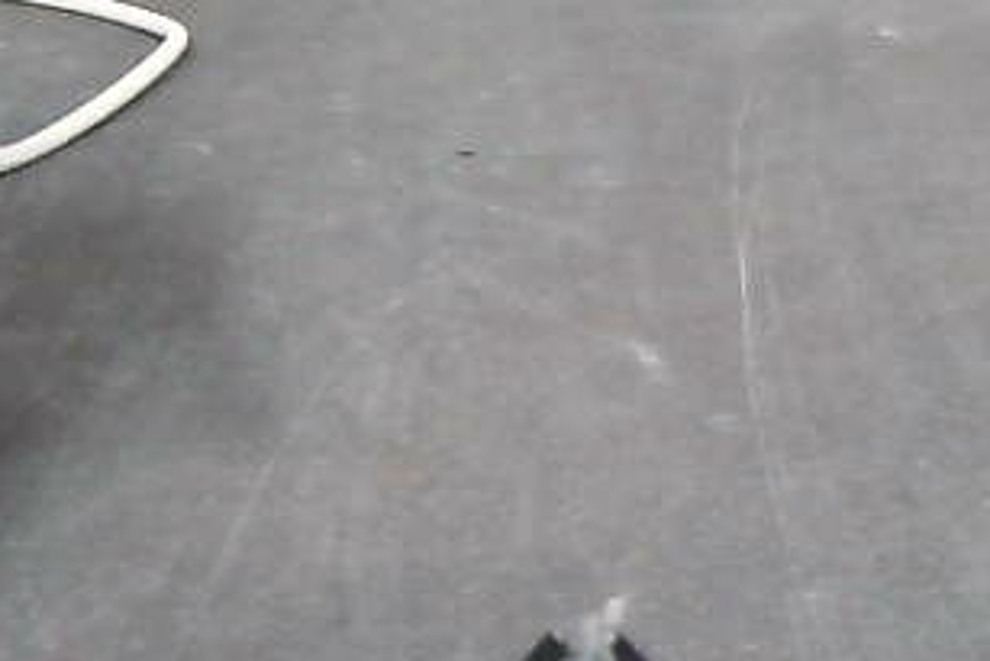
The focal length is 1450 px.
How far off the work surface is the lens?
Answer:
21.4 cm
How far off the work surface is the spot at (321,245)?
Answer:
0.0 cm
